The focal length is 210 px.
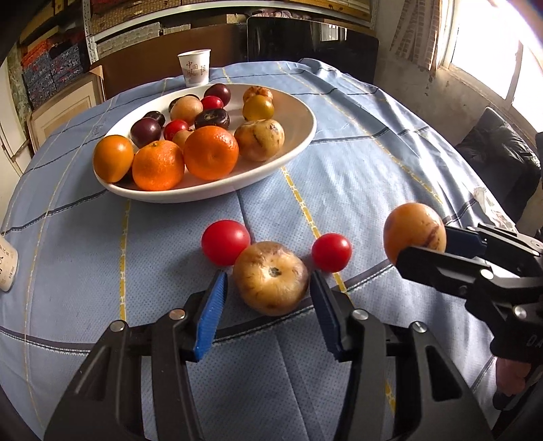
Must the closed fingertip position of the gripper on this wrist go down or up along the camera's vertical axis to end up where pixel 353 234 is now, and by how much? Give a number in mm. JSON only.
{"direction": "up", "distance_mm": 26}

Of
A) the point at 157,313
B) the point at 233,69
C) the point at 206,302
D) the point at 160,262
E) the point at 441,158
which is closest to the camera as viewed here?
the point at 206,302

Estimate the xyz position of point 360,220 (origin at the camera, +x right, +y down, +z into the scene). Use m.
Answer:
(0.081, -0.003, 0.172)

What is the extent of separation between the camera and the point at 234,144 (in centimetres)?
15.7

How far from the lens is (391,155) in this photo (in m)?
0.236

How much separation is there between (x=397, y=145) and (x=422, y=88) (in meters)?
1.364

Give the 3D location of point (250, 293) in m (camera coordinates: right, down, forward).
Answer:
(-0.010, 0.038, 0.107)

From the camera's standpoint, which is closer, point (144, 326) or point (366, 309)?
point (144, 326)

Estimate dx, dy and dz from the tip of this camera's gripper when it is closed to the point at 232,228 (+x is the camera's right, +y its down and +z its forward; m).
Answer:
(-0.023, -0.032, 0.001)

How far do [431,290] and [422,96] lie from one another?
5.074ft

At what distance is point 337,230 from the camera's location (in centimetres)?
16.5

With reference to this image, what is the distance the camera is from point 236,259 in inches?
5.10

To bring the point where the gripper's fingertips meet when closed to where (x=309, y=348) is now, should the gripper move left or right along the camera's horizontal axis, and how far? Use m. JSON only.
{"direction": "right", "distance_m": 0.026}

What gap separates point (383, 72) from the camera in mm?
1091

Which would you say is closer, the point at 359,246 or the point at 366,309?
the point at 366,309

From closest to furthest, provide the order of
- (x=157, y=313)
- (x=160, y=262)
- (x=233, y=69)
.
(x=157, y=313), (x=160, y=262), (x=233, y=69)

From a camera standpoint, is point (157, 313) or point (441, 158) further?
point (441, 158)

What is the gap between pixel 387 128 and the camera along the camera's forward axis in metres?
0.258

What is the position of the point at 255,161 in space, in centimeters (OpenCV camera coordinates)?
(-1.2, -5.4, 17.9)

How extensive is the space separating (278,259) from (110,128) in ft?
1.275

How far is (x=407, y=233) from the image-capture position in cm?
9.2

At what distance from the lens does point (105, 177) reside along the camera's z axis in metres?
0.127

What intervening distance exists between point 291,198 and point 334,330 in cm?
12.8

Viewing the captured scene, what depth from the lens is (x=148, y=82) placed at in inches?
33.27

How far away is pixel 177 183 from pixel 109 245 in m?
0.084

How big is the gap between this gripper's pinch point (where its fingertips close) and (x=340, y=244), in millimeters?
52

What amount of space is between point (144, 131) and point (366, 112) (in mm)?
332
